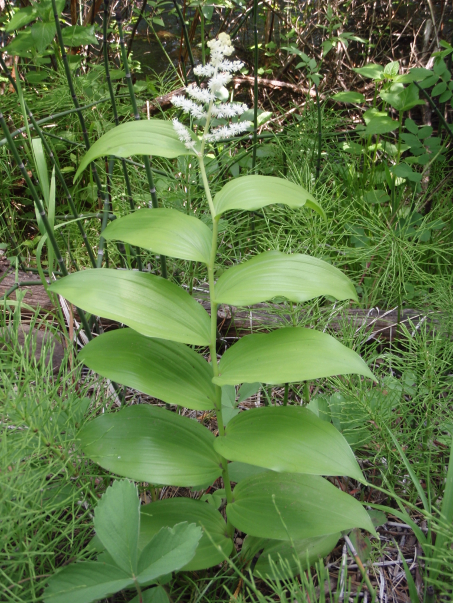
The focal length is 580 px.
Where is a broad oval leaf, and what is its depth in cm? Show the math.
Position in the image: (287, 358)
Opposite edges: (220, 361), (357, 354)
Apparent size = sqrt((357 - 220)**2 + (361 - 354)**2) = 137 px
Real size ~ 12.2 cm
Depth = focal length * real size / apparent size = 580 * 12.2 / 137 = 51.6 cm
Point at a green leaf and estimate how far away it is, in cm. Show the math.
Position in the image: (138, 303)
Opposite edges: (59, 279), (209, 326)
Apparent size = sqrt((209 - 59)**2 + (326 - 279)**2) = 157 px
Real size ~ 14.2 cm
Depth = focal length * real size / apparent size = 580 * 14.2 / 157 = 52.5 cm
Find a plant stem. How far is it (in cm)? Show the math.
Position in the image: (212, 316)
Opposite edges: (209, 106), (230, 533)
Apparent size = sqrt((230 - 209)**2 + (533 - 106)**2) = 428 px
Real size ~ 39.9 cm
Depth = focal length * real size / apparent size = 580 * 39.9 / 428 = 54.1 cm
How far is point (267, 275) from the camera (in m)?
0.539
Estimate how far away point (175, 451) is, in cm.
51.6
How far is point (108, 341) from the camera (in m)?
0.538
